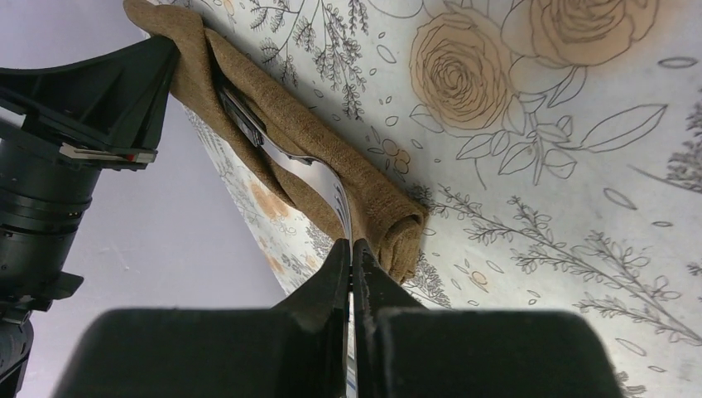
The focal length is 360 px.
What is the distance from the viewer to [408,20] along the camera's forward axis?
0.388 ft

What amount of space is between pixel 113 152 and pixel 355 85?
0.588 feet

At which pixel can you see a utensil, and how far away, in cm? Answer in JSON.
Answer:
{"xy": [307, 169], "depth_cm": 18.5}

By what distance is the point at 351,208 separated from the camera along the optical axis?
0.550 ft

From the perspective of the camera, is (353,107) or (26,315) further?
(26,315)

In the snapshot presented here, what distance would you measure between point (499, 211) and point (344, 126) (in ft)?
0.28

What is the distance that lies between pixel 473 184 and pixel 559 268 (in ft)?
0.14

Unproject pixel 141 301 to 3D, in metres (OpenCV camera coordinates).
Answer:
(-0.279, 0.128, 0.465)

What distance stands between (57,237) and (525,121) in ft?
0.98

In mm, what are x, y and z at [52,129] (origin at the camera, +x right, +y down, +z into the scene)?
(-190, -46, 223)

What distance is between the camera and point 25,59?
13.93 inches

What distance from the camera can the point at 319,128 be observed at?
17.8cm

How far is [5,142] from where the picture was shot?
216mm

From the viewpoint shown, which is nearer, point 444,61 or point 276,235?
point 444,61

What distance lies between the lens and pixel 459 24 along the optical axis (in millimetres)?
106

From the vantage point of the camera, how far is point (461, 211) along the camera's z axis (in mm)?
149

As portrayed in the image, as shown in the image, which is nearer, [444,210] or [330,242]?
[444,210]

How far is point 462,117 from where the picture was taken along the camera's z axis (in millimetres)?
123
